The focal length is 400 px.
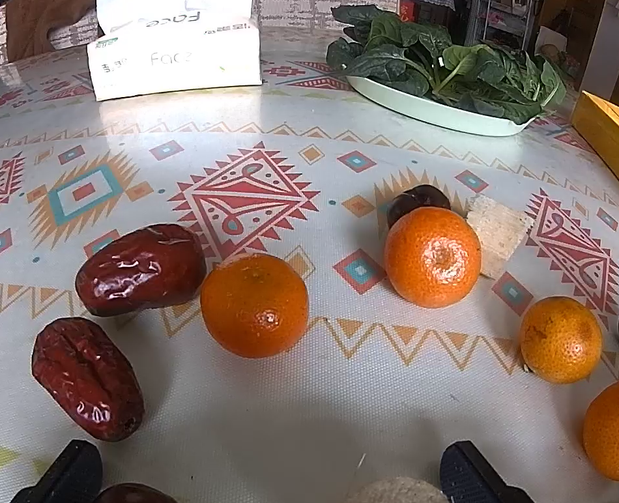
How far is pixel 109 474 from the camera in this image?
0.095 meters

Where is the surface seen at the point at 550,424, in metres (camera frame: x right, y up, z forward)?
(0.091, -0.058, 0.118)

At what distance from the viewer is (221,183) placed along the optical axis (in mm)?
204

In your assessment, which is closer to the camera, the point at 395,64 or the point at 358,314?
the point at 358,314

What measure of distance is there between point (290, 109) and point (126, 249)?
0.192 meters

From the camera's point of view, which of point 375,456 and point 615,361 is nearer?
point 375,456

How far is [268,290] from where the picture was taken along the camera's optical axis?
118 millimetres

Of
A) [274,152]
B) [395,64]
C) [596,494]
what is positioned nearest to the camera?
[596,494]

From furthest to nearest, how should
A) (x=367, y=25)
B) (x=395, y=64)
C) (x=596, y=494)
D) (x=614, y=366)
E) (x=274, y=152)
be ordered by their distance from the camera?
(x=367, y=25)
(x=395, y=64)
(x=274, y=152)
(x=614, y=366)
(x=596, y=494)

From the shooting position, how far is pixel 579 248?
197 mm

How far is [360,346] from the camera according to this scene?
0.449 ft

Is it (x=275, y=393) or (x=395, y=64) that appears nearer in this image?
(x=275, y=393)

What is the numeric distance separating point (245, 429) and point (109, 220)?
4.98 inches

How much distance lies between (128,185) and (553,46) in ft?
12.209

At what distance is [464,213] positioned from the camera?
0.666 ft

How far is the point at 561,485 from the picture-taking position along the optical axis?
10.0 cm

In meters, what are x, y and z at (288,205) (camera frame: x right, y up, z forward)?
(-0.010, 0.022, 0.193)

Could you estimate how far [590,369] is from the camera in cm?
11.5

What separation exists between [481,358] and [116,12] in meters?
0.360

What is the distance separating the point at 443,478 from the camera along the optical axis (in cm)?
9.9

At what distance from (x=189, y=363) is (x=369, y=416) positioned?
6.2 cm

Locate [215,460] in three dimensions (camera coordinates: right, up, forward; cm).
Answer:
(-2.7, -6.1, 10.3)

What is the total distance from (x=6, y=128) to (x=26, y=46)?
0.611 metres
